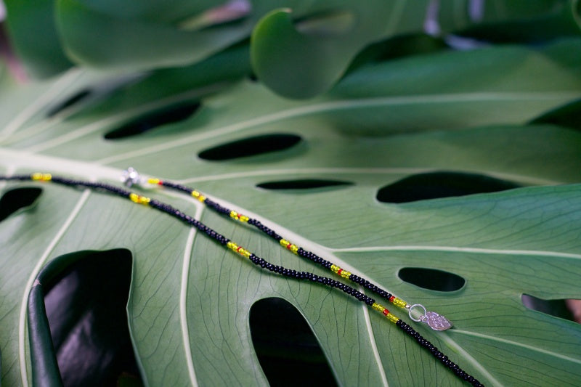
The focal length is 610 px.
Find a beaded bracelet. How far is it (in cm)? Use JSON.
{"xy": [293, 248], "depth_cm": 27.5}
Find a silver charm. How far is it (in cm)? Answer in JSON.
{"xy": [431, 319], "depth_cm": 24.5}
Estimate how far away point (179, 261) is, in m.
0.27
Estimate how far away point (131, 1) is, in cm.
34.7
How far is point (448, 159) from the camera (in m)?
0.32
